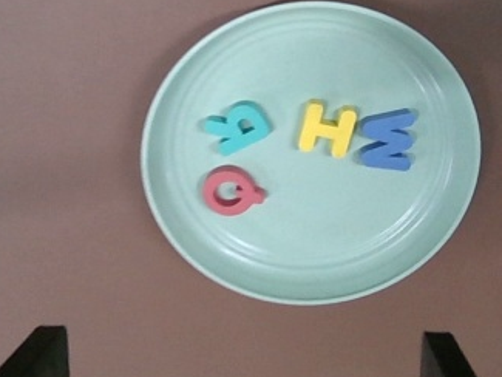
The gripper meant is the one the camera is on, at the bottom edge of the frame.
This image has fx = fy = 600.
Give the depth of the teal letter at (237, 125) relative to the camera.
[1] 18.6 cm
[2] 35.8 cm
Answer: 2
What's the image-vertical offset of the teal letter at (237, 125) from the gripper's line in the wrist camera?
[1] 5.0 cm up
[2] 5.0 cm down
Answer: 1
What's the fingertip-to-target distance if the target is the mint green plate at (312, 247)?
[1] 23.9 cm
[2] 42.5 cm
Answer: 1
what depth is the blue letter at (388, 139) at
[1] 36.6 cm
[2] 155.9 cm
[3] 75.5 cm
[4] 321.9 cm
Answer: 1
Tell me which way, left or right, the TCP should go for the blue letter at (388, 139).
[1] right
[2] left
Answer: 1
Left of the end effector or right of it, where's the teal letter at (237, 125)?
[1] left
[2] right
Answer: 1
